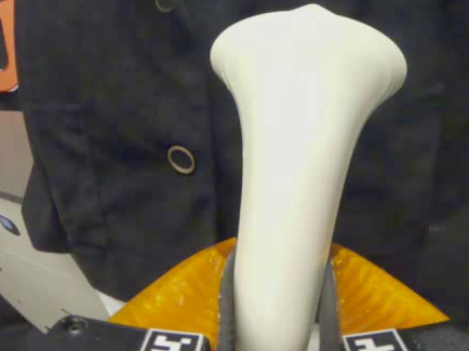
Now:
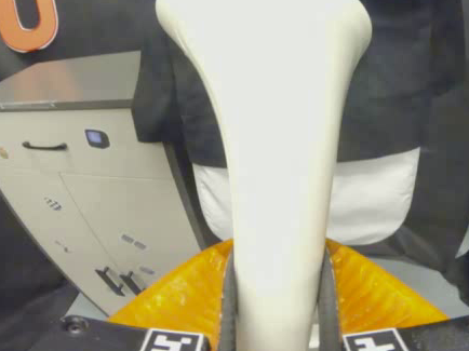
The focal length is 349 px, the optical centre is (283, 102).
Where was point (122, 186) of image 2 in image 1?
[44, 274]
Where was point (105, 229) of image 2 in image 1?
[43, 297]
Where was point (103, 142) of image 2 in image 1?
[14, 229]
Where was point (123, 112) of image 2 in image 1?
[20, 211]
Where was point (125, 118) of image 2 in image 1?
[21, 218]
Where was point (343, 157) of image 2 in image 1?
hidden
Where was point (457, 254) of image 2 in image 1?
hidden
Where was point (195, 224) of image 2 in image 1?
hidden
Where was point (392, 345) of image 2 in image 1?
on the gripper
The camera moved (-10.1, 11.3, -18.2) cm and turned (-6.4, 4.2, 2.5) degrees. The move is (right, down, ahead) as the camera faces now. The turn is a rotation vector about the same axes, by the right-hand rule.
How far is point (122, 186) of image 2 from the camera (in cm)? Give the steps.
Same point in image 1: (44, 274)
Lens distortion: too large to triangulate
Depth by eye ≈ 56.9 cm
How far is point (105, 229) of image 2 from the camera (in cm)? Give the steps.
Same point in image 1: (43, 297)
Lens distortion: too large to triangulate
Depth by eye ≈ 64.2 cm
